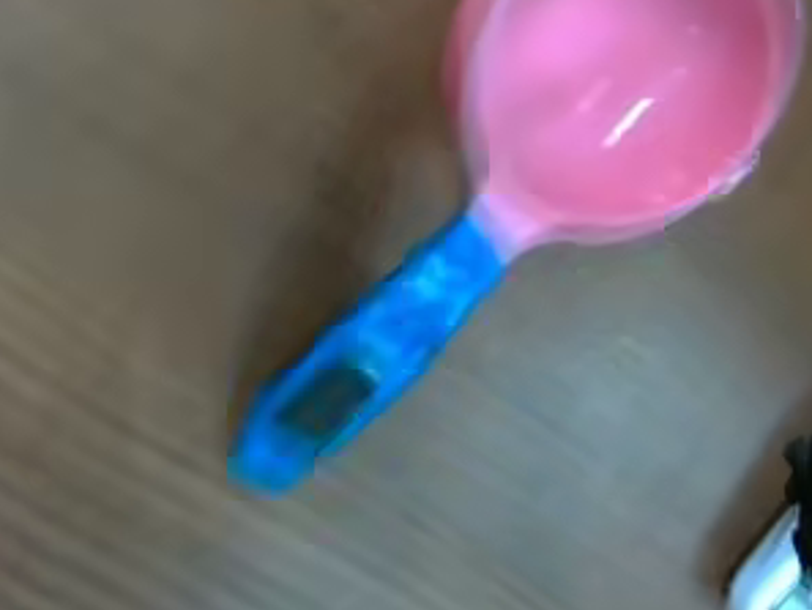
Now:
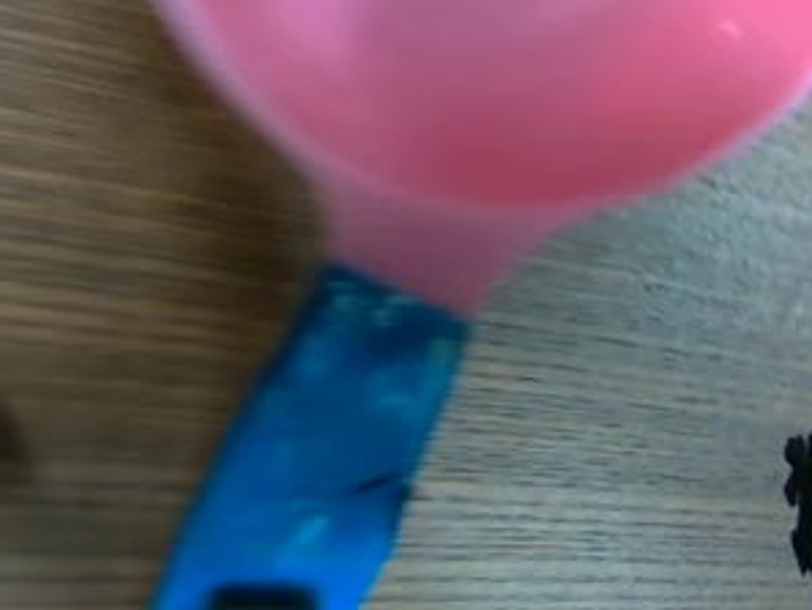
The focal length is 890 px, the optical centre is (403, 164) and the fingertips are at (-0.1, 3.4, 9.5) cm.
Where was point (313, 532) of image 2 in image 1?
[387, 352]
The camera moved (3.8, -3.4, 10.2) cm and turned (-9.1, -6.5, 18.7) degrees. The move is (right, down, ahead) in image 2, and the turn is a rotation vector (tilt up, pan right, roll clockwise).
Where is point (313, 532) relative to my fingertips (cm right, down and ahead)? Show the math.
In image 1: (387, 352)
Lens distortion: small
Without the rotation = (387, 352) rotated by (9.1, 6.5, -18.7) degrees = (524, 190)
Parallax in y = 190 - 532 = -342 px
Pixels from centre = 190 - 164 = 26 px
Depth = (focal length · move down - pixels from centre · move ahead) / parallax = (890 · (-3.4) - 26 · 10.2) / (-342) = (-3026 - 265.2) / (-342) = -3291.2 / (-342) = 9.6 cm
Right of the camera = (x - centre x) · depth / focal length = (313 - 403) · 9.6 / 890 = -1.0 cm
Down from the camera = (y - centre y) · depth / focal length = (532 - 164) · 9.6 / 890 = 4.0 cm
Offset = (right, down, depth) - fingertips = (-1.0, 4.0, 9.6) - (-0.1, 3.4, 9.5) = (-0.9, 0.6, 0.1) cm
Between the fingers? yes
